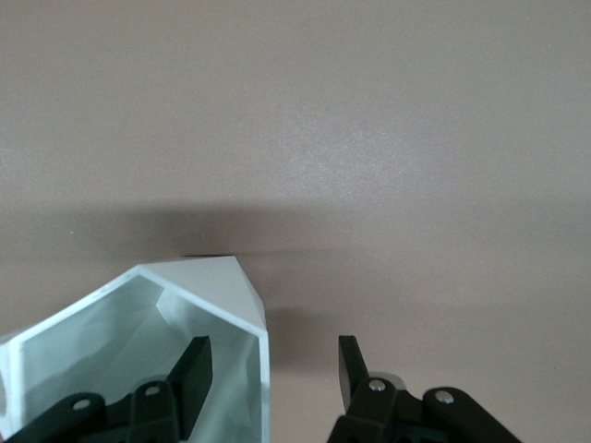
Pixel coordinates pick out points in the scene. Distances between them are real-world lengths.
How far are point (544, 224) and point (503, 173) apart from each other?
0.128ft

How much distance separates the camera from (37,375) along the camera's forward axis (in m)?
0.12

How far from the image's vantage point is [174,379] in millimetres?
121

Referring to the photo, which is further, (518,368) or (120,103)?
(518,368)

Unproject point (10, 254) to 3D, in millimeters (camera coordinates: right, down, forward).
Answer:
(-155, 17, 191)

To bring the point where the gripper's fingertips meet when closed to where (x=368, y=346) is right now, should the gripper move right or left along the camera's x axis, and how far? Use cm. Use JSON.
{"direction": "right", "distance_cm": 5.2}

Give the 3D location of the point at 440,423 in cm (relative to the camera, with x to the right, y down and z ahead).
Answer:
(3.9, 5.5, 9.7)

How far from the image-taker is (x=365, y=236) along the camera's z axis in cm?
20.0

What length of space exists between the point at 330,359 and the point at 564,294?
0.470 feet

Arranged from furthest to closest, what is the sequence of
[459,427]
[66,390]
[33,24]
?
[33,24] → [66,390] → [459,427]

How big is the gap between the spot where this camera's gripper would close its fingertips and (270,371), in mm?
48

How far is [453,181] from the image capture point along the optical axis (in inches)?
7.91

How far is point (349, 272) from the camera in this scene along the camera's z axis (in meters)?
0.20

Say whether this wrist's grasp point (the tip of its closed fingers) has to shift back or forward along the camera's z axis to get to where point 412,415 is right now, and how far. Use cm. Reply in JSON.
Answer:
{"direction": "back", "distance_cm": 5.9}

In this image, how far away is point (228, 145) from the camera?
0.634 ft

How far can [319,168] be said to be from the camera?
0.20m

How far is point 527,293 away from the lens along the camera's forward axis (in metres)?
0.21

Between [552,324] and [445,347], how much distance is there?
0.07m

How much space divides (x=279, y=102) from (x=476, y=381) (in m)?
0.20

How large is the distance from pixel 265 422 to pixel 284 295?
0.07 m

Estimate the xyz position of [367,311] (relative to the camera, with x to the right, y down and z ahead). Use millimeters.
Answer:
(39, 50, 203)

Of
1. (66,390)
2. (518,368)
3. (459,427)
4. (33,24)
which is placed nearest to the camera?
(459,427)

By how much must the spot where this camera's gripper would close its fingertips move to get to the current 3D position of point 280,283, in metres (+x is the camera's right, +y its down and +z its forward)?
(0.001, -0.026, 0.036)

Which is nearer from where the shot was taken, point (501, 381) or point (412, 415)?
point (412, 415)

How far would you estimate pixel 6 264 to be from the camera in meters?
0.19

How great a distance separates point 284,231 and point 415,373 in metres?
0.11
